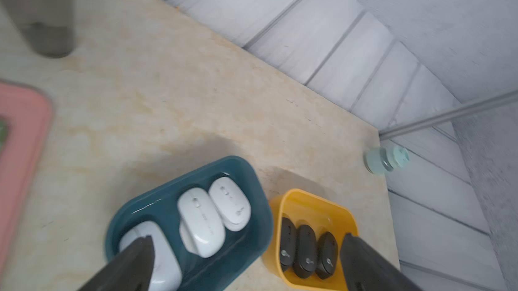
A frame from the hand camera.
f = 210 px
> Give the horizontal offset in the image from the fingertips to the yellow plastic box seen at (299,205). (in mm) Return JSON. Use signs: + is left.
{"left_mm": -141}
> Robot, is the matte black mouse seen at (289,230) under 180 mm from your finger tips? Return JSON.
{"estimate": false}
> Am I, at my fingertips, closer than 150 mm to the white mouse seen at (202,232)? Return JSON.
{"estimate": false}
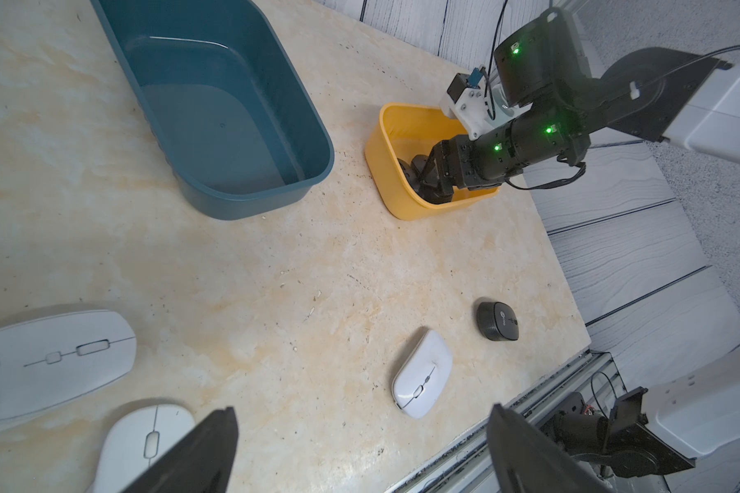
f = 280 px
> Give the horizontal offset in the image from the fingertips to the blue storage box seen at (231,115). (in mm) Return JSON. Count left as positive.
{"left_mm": 142}
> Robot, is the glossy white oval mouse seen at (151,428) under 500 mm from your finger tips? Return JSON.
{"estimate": true}
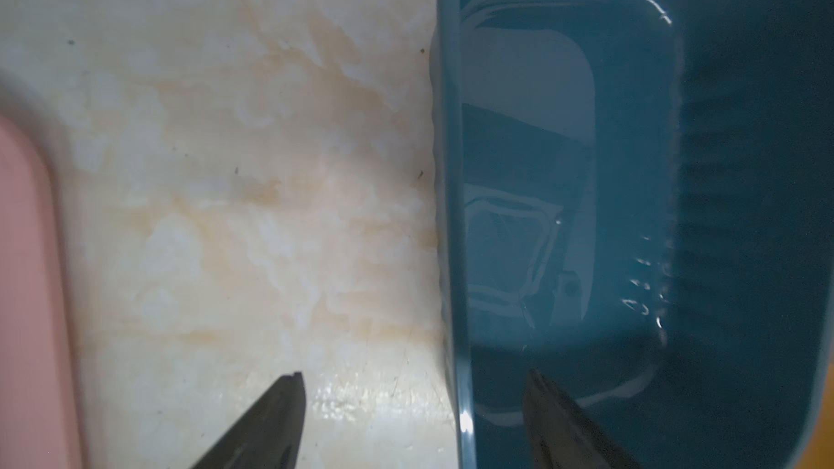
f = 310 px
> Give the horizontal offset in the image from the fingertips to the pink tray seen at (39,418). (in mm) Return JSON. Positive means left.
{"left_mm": 160}
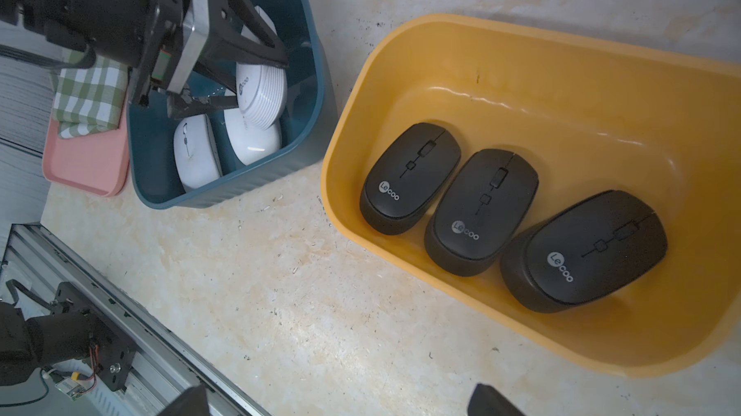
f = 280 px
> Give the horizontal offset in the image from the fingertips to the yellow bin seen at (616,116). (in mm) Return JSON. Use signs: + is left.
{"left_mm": -188}
